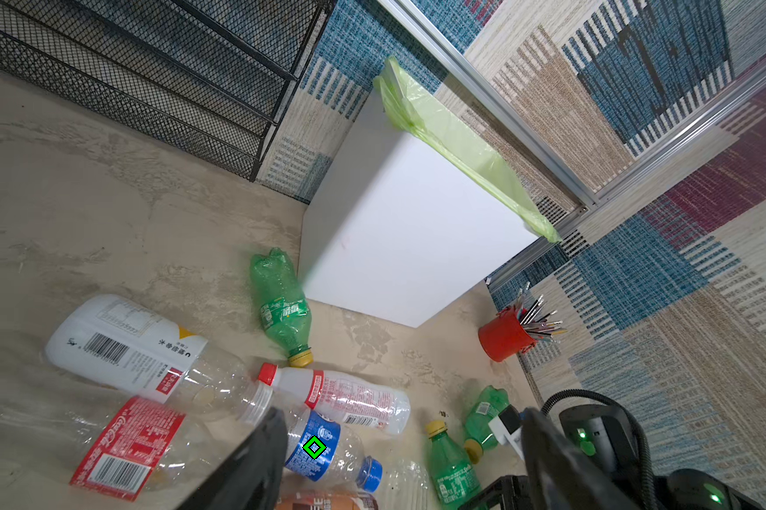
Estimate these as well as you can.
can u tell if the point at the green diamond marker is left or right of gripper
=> left
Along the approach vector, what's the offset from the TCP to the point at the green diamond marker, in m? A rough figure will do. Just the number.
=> 0.14
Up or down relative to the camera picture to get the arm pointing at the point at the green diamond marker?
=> down
